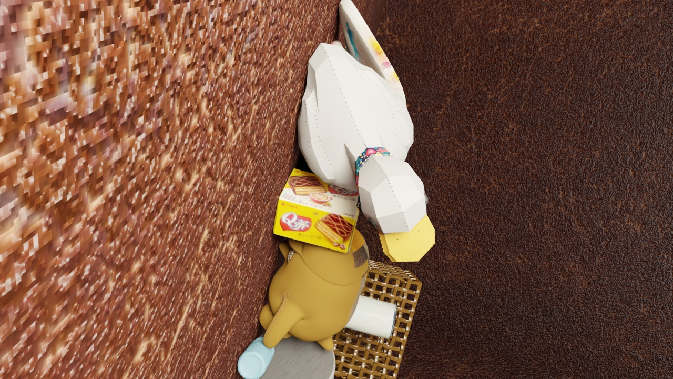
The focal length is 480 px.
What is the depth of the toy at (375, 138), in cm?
57.5
